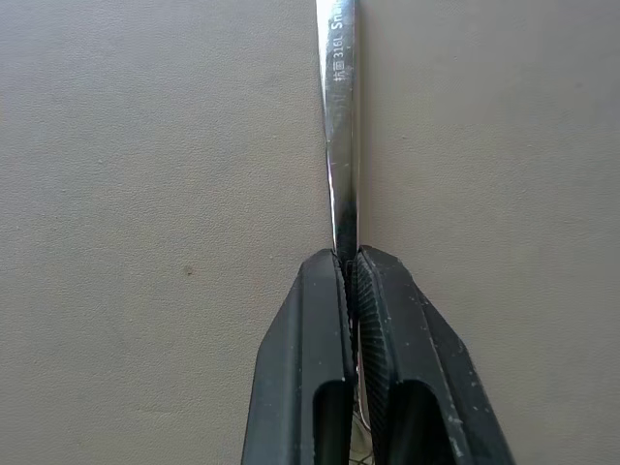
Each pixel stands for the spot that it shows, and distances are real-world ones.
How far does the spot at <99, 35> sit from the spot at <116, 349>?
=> approx. 9.3 centimeters
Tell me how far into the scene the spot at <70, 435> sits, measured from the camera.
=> approx. 9.9 centimeters
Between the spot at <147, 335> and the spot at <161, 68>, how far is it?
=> approx. 7.7 centimeters
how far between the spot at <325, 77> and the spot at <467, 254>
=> approx. 6.3 centimeters
